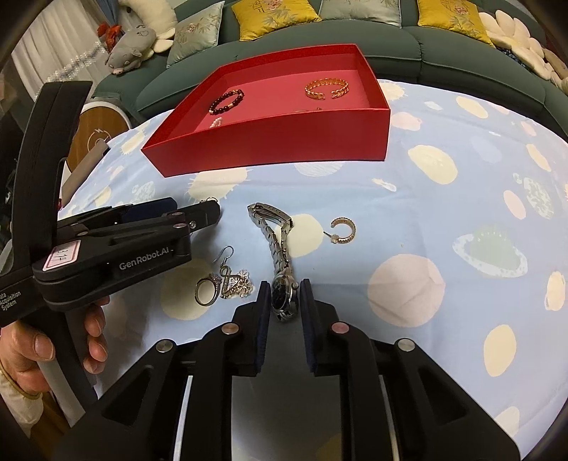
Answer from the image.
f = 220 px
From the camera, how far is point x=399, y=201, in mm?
Its depth is about 139 millimeters.
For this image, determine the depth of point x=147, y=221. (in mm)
Depth: 107 millimeters.
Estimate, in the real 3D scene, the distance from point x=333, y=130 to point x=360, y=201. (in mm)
The distance is about 56 millimeters.
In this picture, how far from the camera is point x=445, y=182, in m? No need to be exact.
0.14 meters, roughly.
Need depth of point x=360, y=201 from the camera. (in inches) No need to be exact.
About 6 inches.
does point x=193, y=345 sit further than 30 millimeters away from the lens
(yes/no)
Yes
